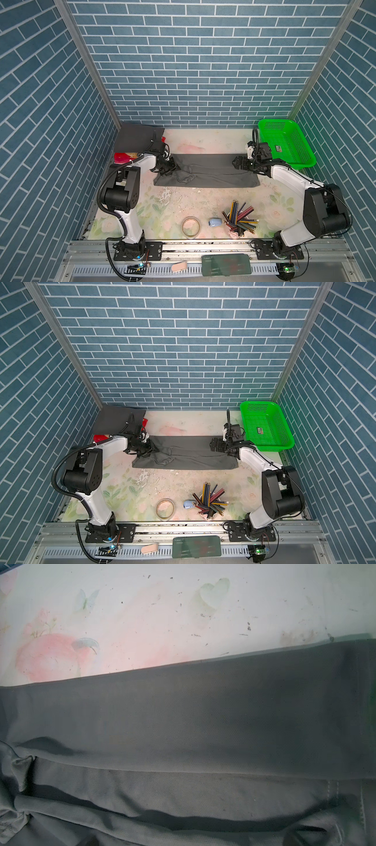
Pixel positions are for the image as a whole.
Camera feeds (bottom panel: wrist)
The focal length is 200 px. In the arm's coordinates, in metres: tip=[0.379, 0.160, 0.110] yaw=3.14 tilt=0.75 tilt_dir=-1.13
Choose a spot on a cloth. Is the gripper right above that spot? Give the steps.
Cloth: at (176, 718)
Going straight down, the gripper lands at: (223, 809)
Gap right in the image ≈ -0.045 m
Gap up in the image ≈ 0.083 m
Image right, in the arm's axes = (cos(yaw), sin(yaw)) = (cos(3.14), sin(3.14)) = (-1.000, 0.002)
Image up, in the arm's axes = (-sin(yaw), cos(yaw)) = (-0.002, -1.000)
Move = gap right × image right + gap up × image up = -0.045 × (-1.000, 0.002) + 0.083 × (-0.002, -1.000) = (0.045, -0.083) m
Target = tip + move = (0.379, 0.160) + (0.045, -0.083) = (0.424, 0.077) m
Length of the move = √(0.045² + (-0.083)²) = 0.094 m
Lined up (within 0.02 m)? 0.094 ≥ 0.02, so no
